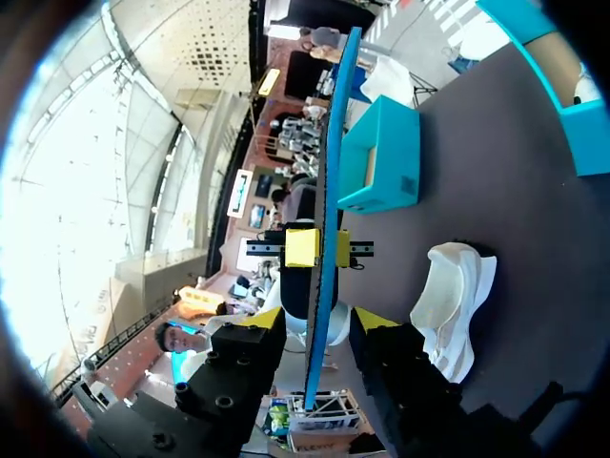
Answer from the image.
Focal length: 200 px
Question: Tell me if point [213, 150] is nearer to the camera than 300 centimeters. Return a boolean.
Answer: False

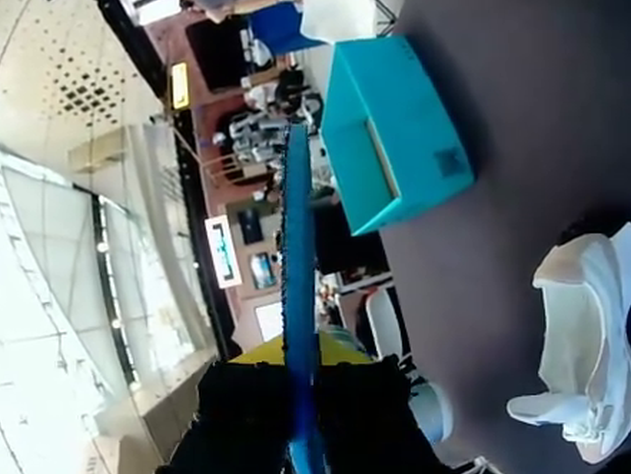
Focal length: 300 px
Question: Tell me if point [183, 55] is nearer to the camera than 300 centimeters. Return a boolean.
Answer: False

